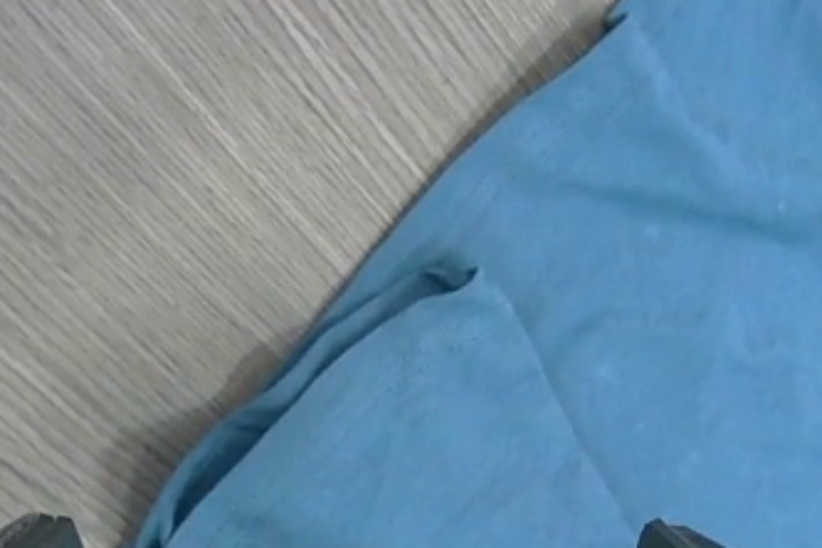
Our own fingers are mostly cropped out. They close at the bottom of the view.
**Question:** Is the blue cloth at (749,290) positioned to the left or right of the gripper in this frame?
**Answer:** Right

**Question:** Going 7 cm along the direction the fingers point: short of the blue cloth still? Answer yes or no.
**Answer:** Yes

